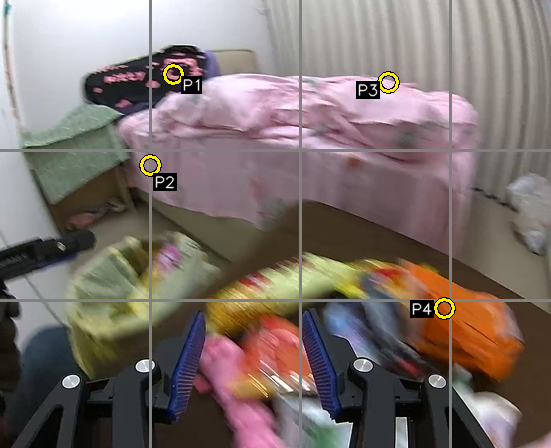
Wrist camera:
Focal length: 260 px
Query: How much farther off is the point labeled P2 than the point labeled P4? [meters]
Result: It's 1.05 metres deeper.
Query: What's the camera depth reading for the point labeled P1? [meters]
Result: Estimated at 1.69 metres.
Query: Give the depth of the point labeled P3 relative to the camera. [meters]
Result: 0.41 metres, roughly.
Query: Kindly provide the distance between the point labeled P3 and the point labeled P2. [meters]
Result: Straight line: 1.20 metres.
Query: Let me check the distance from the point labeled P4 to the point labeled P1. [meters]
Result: ~2.17 metres
